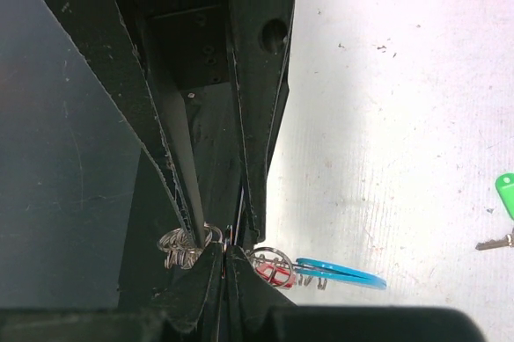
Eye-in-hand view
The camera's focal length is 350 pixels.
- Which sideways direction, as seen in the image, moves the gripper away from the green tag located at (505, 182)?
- left
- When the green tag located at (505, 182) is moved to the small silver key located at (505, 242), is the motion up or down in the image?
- down
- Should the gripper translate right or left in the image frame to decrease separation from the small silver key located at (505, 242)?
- right
